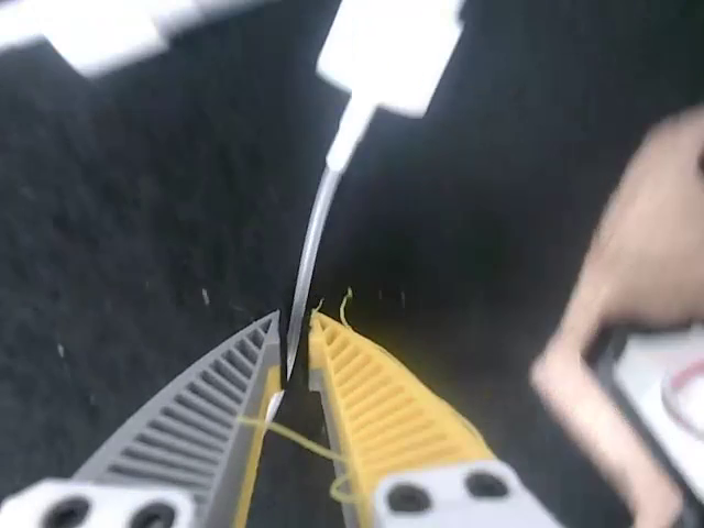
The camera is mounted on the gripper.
Q: Between pixel x=202, y=493 and pixel x=233, y=396, what's the distance?
Options: 39 millimetres | 24 millimetres
A: 24 millimetres
Q: Tell me how far into the scene pixel x=59, y=124 sits, measured from the camera.
Options: 128 millimetres | 72 millimetres
A: 128 millimetres
Q: How far is pixel x=85, y=34 from me, looking through this camera?
Options: 86 millimetres | 121 millimetres
A: 121 millimetres
